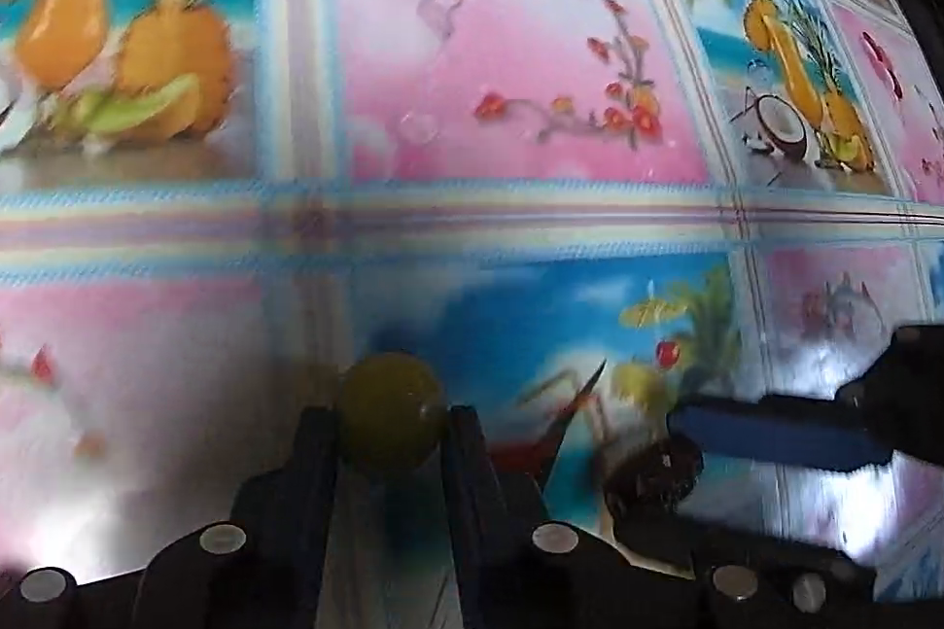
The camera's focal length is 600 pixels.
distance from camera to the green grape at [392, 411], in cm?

~11.4 centimetres

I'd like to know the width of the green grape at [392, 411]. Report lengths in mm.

~21 millimetres

